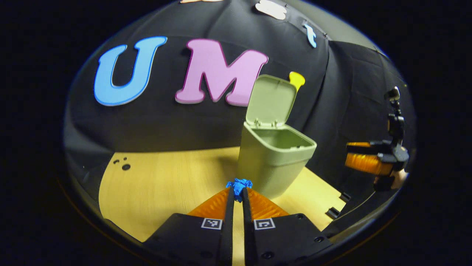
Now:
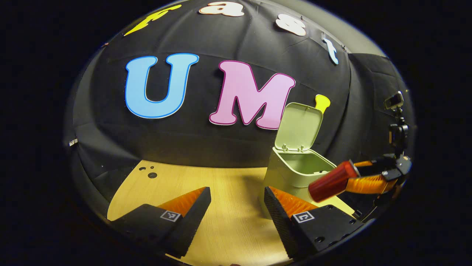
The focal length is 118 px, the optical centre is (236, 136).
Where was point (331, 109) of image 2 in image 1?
[306, 87]
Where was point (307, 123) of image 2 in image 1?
[280, 97]
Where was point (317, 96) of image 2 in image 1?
[291, 73]
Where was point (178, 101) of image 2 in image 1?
[143, 83]
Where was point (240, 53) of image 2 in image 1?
[211, 32]
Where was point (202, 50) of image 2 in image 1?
[172, 32]
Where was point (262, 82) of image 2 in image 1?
[232, 58]
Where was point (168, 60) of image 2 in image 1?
[136, 45]
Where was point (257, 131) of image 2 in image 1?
[228, 108]
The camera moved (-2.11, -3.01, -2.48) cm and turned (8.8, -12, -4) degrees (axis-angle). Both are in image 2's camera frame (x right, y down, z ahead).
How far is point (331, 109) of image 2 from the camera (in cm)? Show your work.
In image 1: (306, 87)
Lens distortion: too large to triangulate
Estimated depth: about 58.0 cm
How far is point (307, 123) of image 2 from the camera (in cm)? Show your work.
In image 1: (280, 97)
Lens distortion: too large to triangulate
Estimated depth: about 39.4 cm
